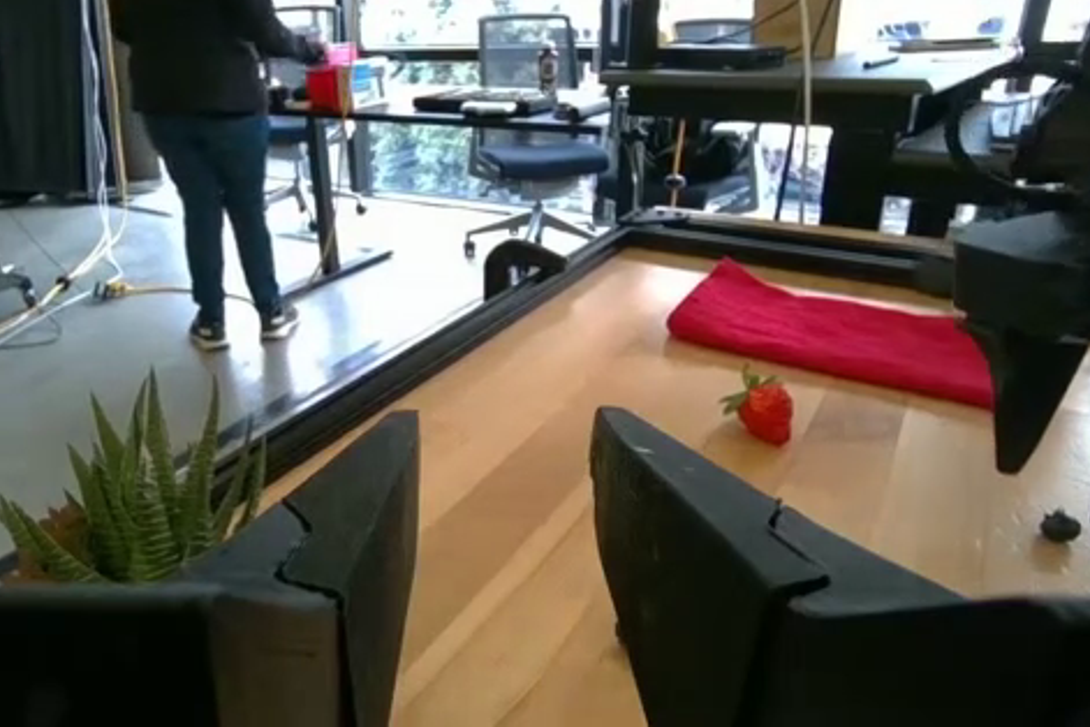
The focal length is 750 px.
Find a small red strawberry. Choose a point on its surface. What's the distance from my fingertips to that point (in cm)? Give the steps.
Where the fingertips would meet: at (511, 448), depth ≈ 11.0 cm
Small red strawberry: at (762, 404), depth ≈ 45.6 cm
Ahead = object depth - fingertip depth = 45.6 - 11.0 = 34.6 cm
Right of the fingertips ≈ 18.6 cm
Down from the fingertips ≈ 3.4 cm
Distance = √(ahead² + right² + down²) = √(34.6² + 18.6² + 3.4²) = 39.4 cm
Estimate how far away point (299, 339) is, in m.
2.670
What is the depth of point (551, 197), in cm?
321.9
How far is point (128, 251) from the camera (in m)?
3.735
